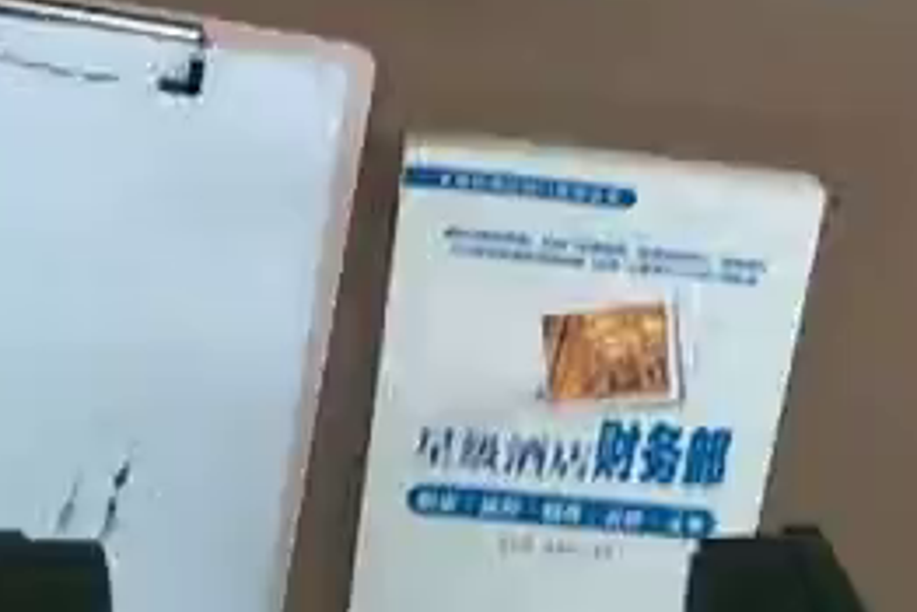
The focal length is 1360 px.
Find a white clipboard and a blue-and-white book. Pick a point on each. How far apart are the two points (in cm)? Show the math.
White clipboard: at (47, 333), depth ≈ 54.5 cm
Blue-and-white book: at (589, 414), depth ≈ 56.4 cm
Gap across the image ≈ 22.3 cm
Depth gap = 56.4 - 54.5 = 1.9 cm
Total distance = √(gap across the image² + depth gap²) = √(22.3² + 1.9²) = 22.4 cm
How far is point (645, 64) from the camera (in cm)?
53.8
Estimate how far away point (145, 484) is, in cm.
56.8
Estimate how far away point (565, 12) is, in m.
0.53
